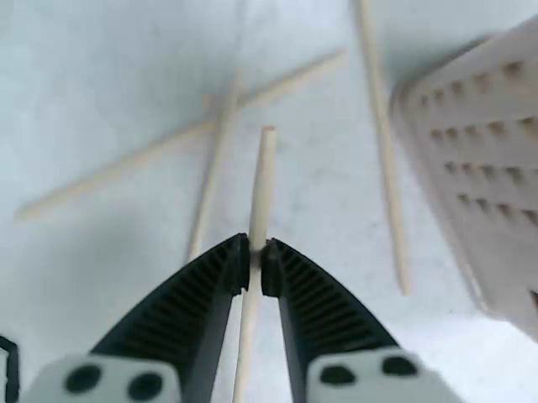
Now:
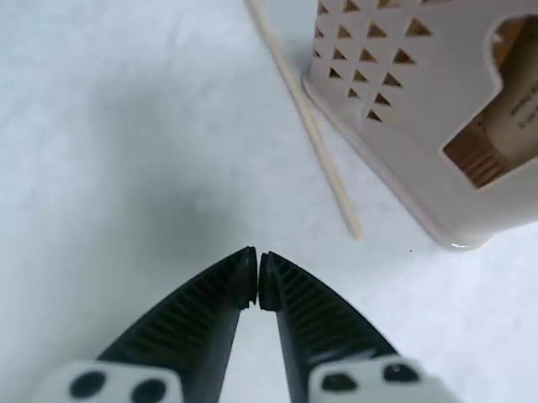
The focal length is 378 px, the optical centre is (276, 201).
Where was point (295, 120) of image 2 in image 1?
[371, 154]
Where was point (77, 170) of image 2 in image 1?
[130, 178]
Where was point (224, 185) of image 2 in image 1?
[283, 218]
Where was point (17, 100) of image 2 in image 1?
[57, 77]
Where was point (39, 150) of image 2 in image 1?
[87, 147]
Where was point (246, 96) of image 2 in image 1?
[321, 115]
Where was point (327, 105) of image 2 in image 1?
[411, 145]
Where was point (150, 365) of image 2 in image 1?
on the gripper
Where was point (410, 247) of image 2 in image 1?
[453, 307]
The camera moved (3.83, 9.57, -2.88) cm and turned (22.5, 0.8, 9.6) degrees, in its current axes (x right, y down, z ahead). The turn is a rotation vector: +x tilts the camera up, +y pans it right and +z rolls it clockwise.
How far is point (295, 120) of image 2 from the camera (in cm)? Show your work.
Match in image 1: (371, 154)
Lens distortion: small
Without the rotation = (371, 154) rotated by (-22.5, -0.8, -9.6) degrees = (371, 289)
Shift in y = 289 - 120 = 169 px
Pixels from centre = 289 - 201 = 88 px
Depth = (focal length × move down - pixels from centre × move ahead) / shift = (378 × 9.57 - 88 × (-2.88)) / 169 = (3617.46 - (-253.44)) / 169 = 3870.9 / 169 = 22.9 cm
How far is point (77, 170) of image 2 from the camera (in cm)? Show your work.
Match in image 1: (130, 178)
Lens distortion: small
Without the rotation = (130, 178) rotated by (-22.5, -0.8, -9.6) degrees = (125, 359)
Shift in y = 359 - 170 = 189 px
Pixels from centre = 359 - 201 = 158 px
Depth = (focal length × move down - pixels from centre × move ahead) / shift = (378 × 9.57 - 158 × (-2.88)) / 189 = (3617.46 - (-455.04)) / 189 = 4072.5 / 189 = 21.5 cm
